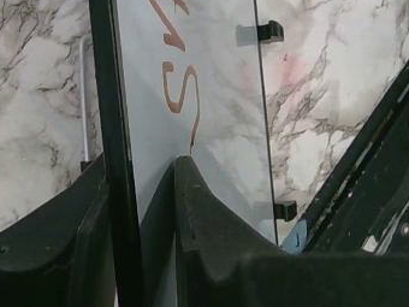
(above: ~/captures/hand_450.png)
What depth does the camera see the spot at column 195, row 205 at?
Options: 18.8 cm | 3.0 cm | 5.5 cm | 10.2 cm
10.2 cm
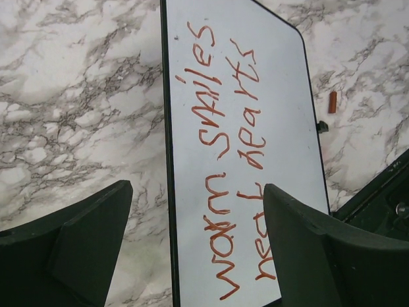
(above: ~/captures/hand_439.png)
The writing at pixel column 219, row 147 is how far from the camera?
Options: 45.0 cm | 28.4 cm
28.4 cm
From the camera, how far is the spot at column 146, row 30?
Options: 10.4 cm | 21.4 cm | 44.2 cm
44.2 cm
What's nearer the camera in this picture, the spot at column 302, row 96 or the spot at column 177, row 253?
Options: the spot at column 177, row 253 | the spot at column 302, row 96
the spot at column 177, row 253
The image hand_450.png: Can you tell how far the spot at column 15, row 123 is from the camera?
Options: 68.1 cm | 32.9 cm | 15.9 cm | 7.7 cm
32.9 cm
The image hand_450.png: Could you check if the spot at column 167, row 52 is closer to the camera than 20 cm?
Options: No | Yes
Yes
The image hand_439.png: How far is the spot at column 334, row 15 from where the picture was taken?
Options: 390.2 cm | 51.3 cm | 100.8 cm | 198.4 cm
51.3 cm
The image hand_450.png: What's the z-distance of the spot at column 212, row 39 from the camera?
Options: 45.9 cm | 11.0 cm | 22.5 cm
22.5 cm
